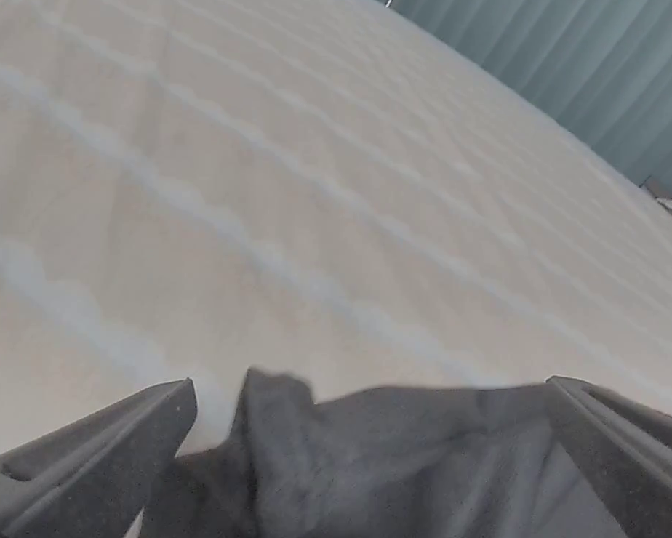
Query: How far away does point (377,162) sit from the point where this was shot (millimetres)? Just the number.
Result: 281
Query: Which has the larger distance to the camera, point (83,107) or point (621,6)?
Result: point (621,6)
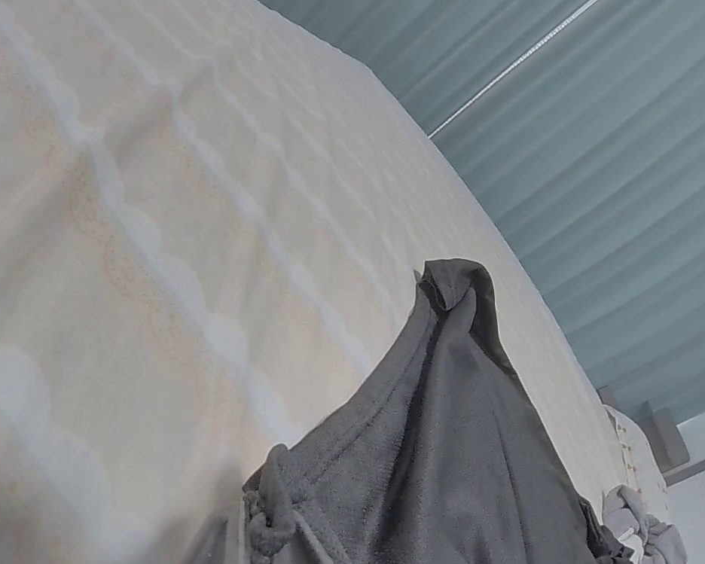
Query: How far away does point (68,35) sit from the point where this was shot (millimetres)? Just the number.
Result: 167
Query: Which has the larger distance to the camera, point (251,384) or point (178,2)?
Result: point (178,2)
